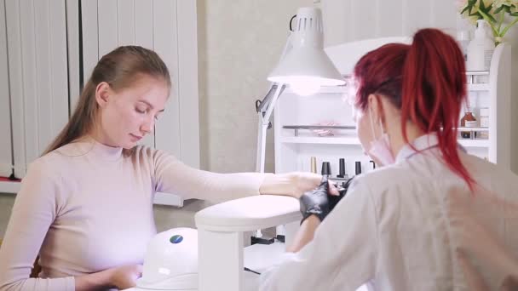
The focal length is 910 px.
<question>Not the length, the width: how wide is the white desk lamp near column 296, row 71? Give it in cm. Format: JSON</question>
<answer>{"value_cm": 15}</answer>
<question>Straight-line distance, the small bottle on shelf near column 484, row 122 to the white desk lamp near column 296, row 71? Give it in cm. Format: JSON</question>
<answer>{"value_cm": 69}</answer>
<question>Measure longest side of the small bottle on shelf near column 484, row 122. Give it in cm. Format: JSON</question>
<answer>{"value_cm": 8}</answer>
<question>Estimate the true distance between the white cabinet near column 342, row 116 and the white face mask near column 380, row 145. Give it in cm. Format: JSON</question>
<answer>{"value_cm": 96}</answer>
